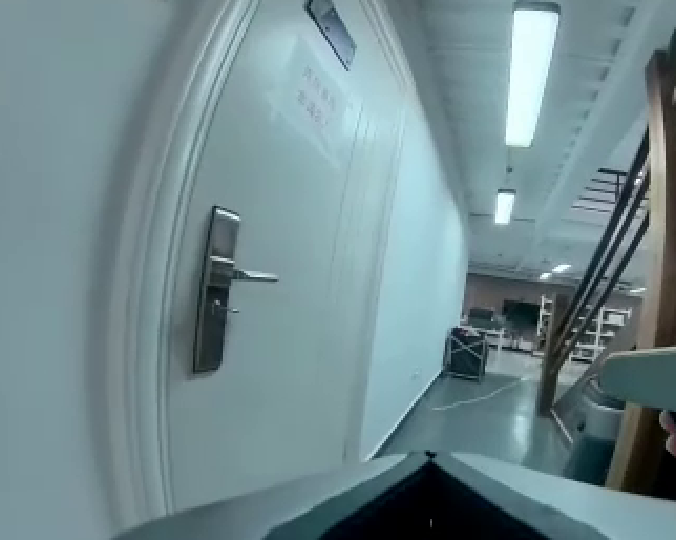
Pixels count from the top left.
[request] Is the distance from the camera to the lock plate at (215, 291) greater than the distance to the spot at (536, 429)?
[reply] no
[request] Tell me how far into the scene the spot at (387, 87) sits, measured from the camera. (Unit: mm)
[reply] I'd estimate 1259 mm.
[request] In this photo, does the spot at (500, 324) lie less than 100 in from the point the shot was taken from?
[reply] no
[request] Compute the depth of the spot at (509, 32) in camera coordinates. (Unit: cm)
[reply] It's about 137.4 cm away.
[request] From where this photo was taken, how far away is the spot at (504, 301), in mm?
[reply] 3671 mm, roughly.
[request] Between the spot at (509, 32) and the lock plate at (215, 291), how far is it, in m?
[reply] About 1.907 m.
